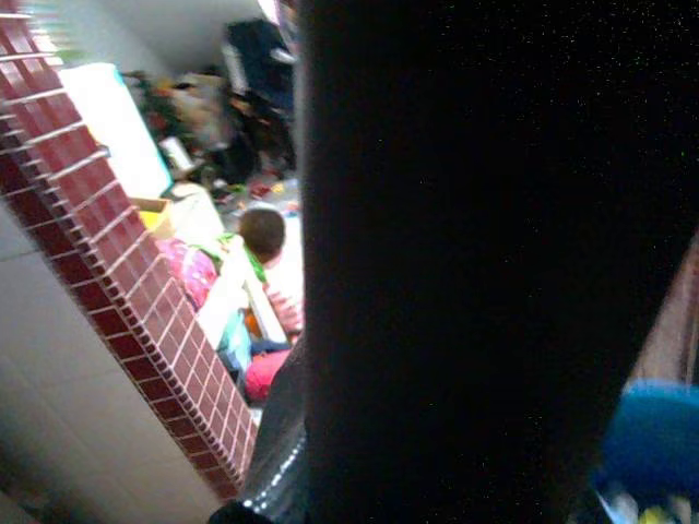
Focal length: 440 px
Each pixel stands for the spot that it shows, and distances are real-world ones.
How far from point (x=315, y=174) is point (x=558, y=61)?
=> 1.3 inches
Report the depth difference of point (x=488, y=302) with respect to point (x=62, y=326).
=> -25.2 inches
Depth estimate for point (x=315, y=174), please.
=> 2.4 inches
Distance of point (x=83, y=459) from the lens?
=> 34.1 inches
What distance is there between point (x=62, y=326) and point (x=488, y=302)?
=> 31.5 inches
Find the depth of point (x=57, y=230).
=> 24.0 inches
